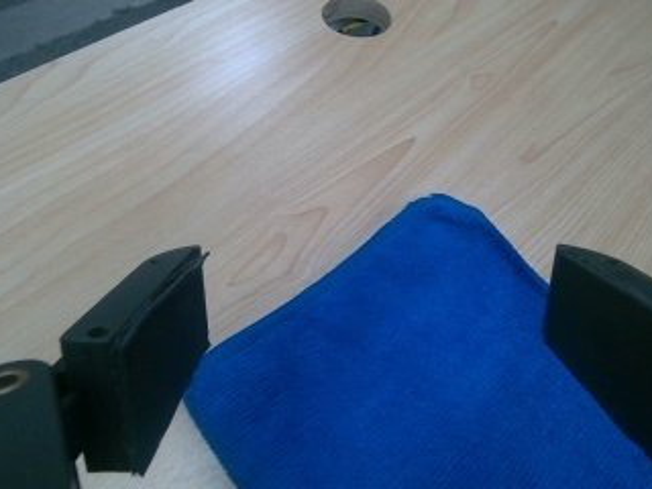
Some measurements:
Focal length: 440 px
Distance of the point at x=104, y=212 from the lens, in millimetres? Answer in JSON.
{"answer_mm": 212}
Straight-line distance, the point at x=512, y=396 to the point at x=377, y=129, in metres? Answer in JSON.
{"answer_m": 0.155}
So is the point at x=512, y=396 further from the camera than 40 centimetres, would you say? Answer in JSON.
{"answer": false}
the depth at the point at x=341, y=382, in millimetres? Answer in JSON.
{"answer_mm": 176}
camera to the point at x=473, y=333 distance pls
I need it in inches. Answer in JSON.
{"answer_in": 7.5}
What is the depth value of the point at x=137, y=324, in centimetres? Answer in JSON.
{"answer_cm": 6.9}
